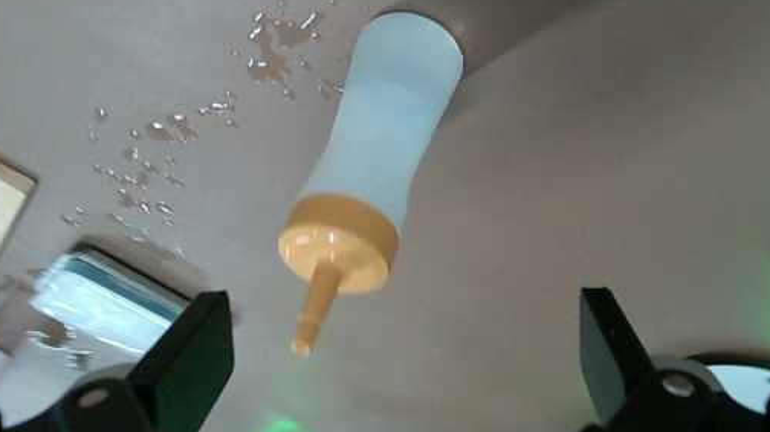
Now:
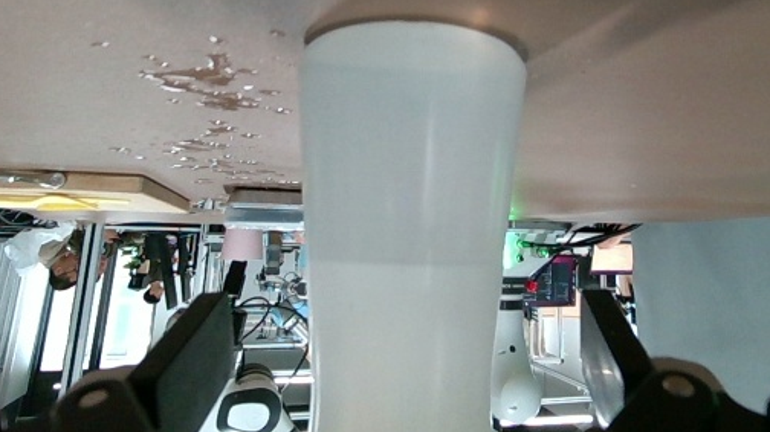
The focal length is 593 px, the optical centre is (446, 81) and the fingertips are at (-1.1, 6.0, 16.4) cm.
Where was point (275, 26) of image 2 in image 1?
[371, 0]
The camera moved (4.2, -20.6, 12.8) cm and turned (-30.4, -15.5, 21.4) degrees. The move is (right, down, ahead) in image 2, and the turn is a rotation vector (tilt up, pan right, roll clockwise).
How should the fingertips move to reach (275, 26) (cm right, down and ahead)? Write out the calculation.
Same point in image 1: (371, 0)
Lens distortion: small
Corrected for the turn = (371, 0) rotated by (30.4, 15.5, -21.4) degrees = (434, -364)
Disparity in y = -364 - 26 = -390 px
Pixels from centre = -364 - 81 = -445 px
Depth = (focal length * move down - pixels from centre * move ahead) / disparity = (593 * (-20.6) - (-445) * 12.8) / (-390) = (-12215.8 - (-5696)) / (-390) = -6519.8 / (-390) = 16.7 cm
Right of the camera = (x - centre x) * depth / focal length = (275 - 446) * 16.7 / 593 = -4.8 cm
Down from the camera = (y - centre y) * depth / focal length = (26 - 81) * 16.7 / 593 = -1.5 cm
Offset = (right, down, depth) - fingertips = (-4.8, -1.5, 16.7) - (-1.1, 6.0, 16.4) = (-3.7, -7.5, 0.3) cm
Between the fingers? no
